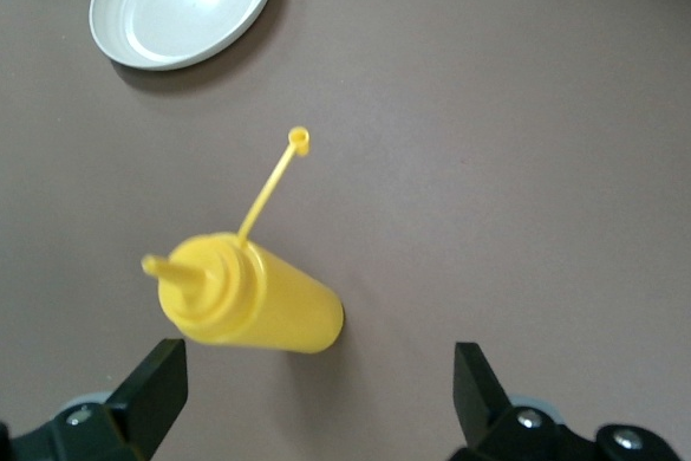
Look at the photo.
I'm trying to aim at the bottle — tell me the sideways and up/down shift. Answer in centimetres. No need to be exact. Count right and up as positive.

(-4, +2)

